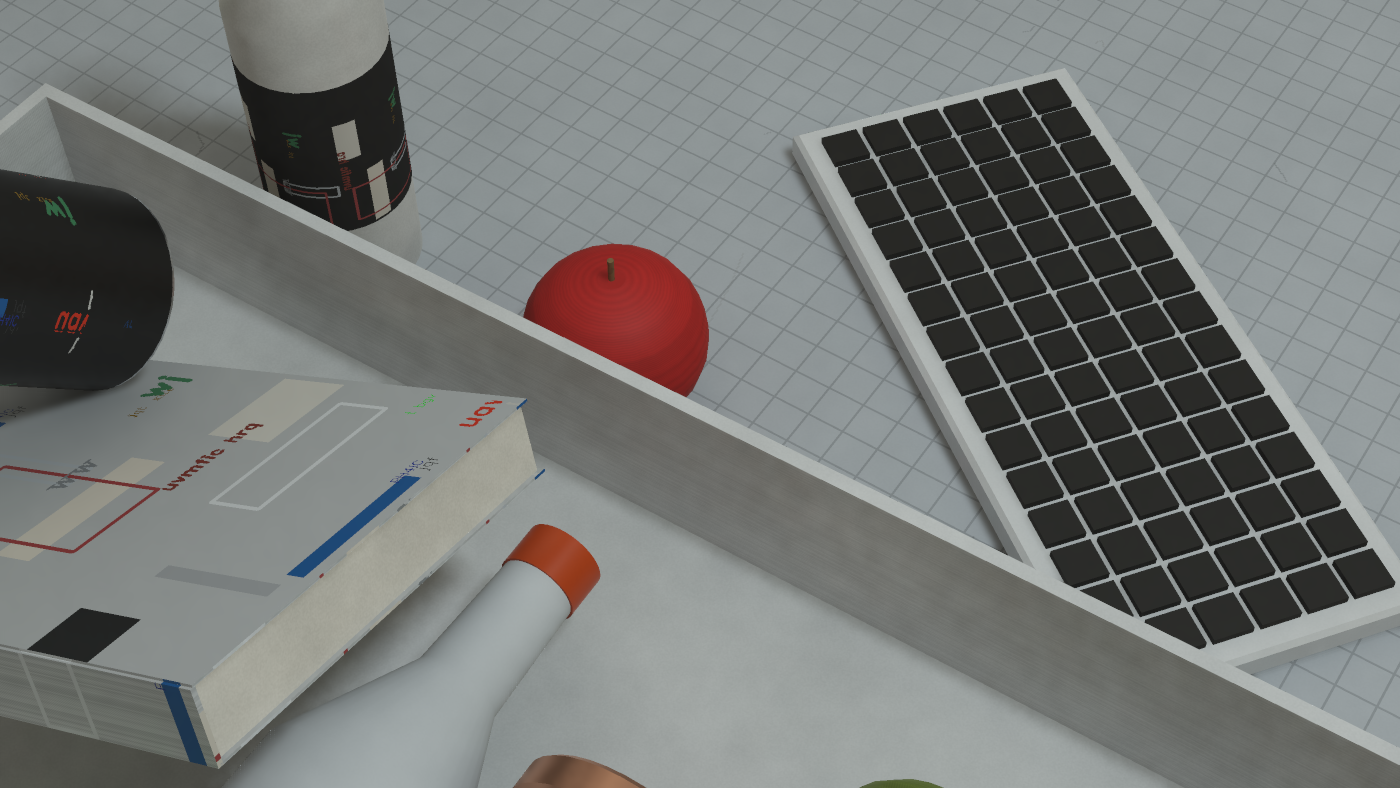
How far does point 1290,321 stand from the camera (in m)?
0.841

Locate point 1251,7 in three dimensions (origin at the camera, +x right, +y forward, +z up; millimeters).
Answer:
(258, 962, 181)

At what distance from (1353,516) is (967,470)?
14.3 cm

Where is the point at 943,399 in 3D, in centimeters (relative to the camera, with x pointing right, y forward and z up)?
(9.4, 79.8, -0.2)

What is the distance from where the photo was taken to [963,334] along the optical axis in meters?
0.815

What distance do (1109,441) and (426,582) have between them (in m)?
0.264

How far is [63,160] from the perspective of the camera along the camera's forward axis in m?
0.845

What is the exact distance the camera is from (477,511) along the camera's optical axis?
661mm

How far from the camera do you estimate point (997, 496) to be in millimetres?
769

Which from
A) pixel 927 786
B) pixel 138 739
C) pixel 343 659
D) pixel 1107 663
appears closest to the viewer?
pixel 138 739

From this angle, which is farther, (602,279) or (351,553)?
(602,279)

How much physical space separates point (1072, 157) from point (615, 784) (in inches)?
15.25

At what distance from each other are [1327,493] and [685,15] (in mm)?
376

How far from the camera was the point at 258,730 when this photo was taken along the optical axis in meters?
0.580

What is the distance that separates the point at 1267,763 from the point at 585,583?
23.4 cm

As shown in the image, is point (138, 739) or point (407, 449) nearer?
point (138, 739)

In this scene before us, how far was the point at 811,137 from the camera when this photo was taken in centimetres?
89.0

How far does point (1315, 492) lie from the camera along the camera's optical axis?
766 mm

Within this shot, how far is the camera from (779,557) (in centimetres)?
75.0

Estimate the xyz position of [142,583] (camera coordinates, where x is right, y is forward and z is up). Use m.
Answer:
(-0.166, 0.612, -0.056)

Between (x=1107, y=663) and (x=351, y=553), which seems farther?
(x=1107, y=663)

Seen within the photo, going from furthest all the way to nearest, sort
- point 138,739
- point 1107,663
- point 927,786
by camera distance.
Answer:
point 1107,663 → point 927,786 → point 138,739

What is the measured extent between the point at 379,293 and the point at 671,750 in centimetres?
20.7
